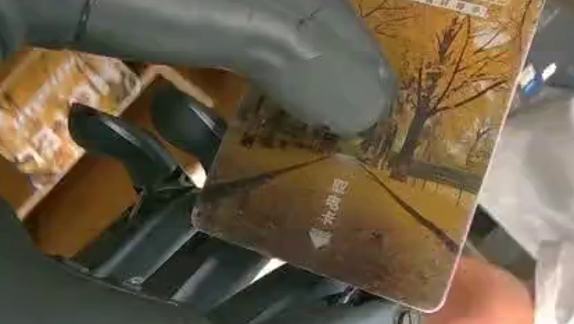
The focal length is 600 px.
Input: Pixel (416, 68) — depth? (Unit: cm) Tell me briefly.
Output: Its depth is about 12.7 cm.
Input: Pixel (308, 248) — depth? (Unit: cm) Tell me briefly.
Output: About 12.9 cm.
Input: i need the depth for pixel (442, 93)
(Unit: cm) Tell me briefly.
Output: Maybe 12.5 cm.
